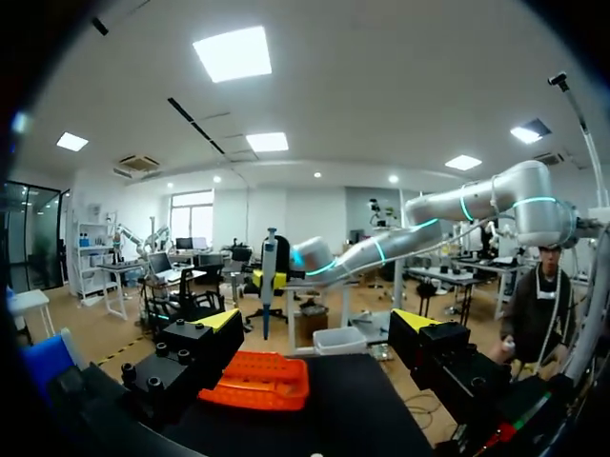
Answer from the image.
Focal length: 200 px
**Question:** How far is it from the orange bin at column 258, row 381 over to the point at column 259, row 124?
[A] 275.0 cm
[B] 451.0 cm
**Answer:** [A]

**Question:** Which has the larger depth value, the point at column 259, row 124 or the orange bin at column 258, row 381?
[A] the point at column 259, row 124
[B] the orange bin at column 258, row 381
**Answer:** [A]

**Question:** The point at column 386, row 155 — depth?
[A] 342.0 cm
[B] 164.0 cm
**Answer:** [A]

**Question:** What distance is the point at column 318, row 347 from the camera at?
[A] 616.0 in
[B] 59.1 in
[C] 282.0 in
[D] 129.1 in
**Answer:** [B]

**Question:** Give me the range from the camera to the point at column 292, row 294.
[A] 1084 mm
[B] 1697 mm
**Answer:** [B]

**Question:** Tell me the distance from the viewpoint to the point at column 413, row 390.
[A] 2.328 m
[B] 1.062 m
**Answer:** [B]

